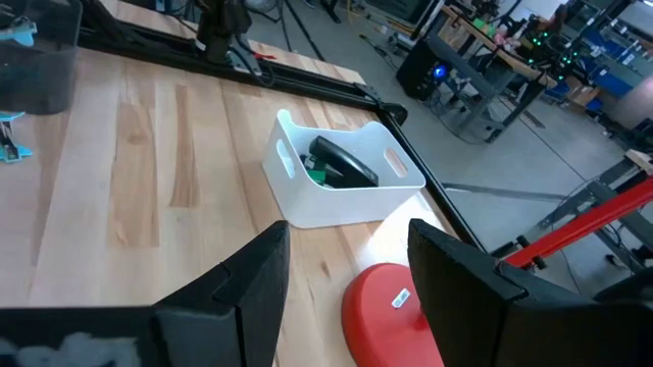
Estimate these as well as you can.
Prompt: Left or right of the gripper: the white bin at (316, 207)? Tell me briefly.
Response: I'm going with left.

Prompt: Robot, how far forward along the gripper's axis is the white bin from your fingertips? In m, please. Tell me briefly.
Response: About 0.249 metres.

